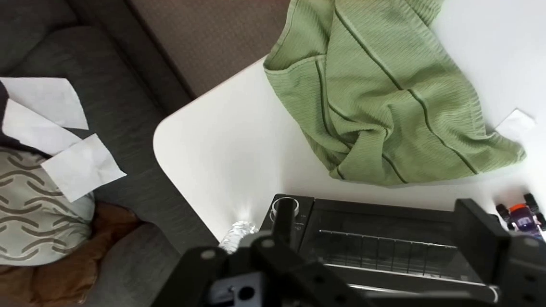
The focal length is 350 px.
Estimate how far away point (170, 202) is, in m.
1.216
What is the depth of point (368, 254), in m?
0.525
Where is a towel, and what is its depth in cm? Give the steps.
Location: (375, 92)
Endpoints: (305, 136), (448, 56)
Apparent size = sqrt((448 - 305)^2 + (136 - 56)^2) = 164 px
True size ≈ 22.3 cm
Depth = focal length * true size / apparent size = 350 * 22.3 / 164 = 47.6 cm
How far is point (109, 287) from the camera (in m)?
1.147
